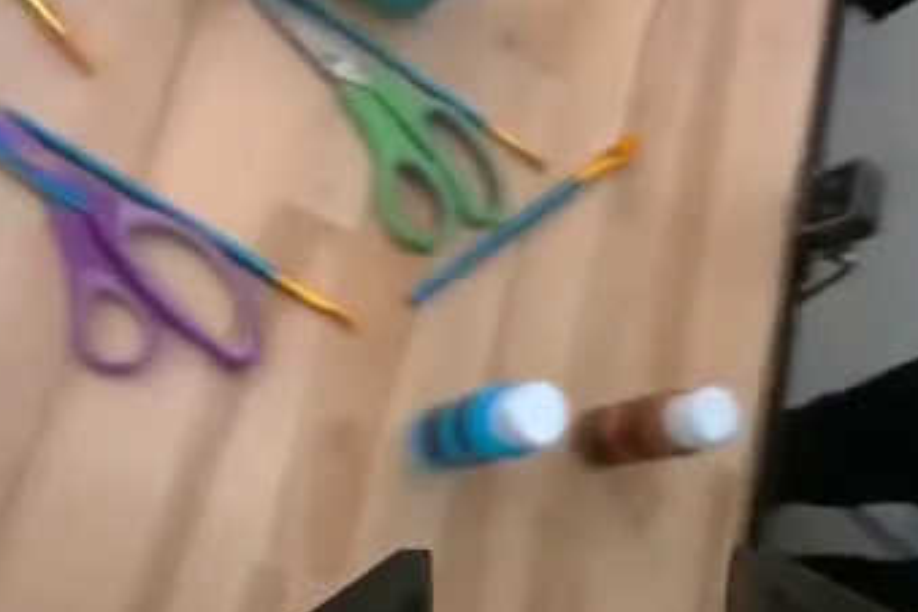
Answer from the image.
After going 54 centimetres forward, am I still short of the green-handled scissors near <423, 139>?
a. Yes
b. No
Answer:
b
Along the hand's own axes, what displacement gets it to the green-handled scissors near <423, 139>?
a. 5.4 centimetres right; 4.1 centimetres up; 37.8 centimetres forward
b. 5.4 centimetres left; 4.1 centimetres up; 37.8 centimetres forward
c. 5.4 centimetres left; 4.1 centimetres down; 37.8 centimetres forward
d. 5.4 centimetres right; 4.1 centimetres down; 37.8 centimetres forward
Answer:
b
